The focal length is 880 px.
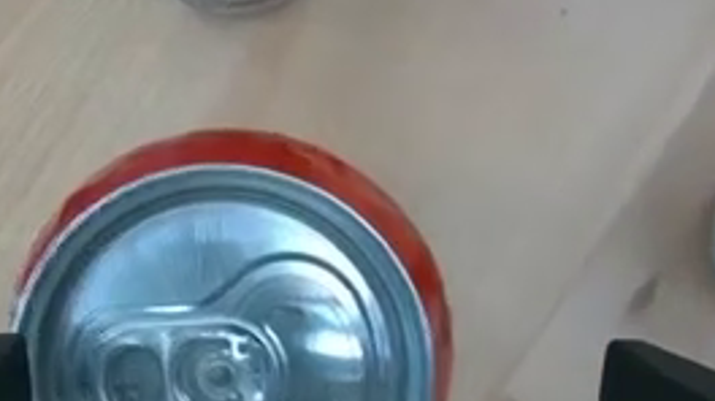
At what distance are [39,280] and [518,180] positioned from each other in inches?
5.98

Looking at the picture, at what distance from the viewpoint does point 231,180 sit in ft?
0.376

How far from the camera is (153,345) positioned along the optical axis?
0.374 feet

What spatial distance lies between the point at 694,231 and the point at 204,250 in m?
0.326

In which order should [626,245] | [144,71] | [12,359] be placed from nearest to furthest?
[12,359] → [144,71] → [626,245]

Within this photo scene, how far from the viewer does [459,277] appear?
237mm

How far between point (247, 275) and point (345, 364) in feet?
0.057

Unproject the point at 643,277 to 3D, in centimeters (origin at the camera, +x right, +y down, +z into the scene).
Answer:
(12.0, 3.3, 39.5)

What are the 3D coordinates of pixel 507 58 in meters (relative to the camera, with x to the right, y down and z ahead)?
(0.038, -0.037, 0.238)

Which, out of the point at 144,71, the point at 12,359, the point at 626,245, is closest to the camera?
the point at 12,359

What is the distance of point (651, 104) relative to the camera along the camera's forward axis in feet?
0.796

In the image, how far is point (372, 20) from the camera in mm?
235

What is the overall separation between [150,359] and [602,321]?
31.0cm

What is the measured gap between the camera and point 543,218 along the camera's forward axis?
0.240 metres

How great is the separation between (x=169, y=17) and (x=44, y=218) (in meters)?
0.063

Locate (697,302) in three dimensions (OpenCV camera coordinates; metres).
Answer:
(0.144, 0.044, 0.397)

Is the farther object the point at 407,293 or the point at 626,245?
the point at 626,245

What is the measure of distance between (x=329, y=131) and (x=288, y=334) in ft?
0.405

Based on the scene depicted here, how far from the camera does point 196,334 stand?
0.114 meters

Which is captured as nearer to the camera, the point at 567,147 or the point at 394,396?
the point at 394,396

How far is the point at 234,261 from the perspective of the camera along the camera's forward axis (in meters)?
0.115

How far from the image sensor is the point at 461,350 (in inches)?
9.34

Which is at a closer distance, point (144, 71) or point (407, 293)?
point (407, 293)
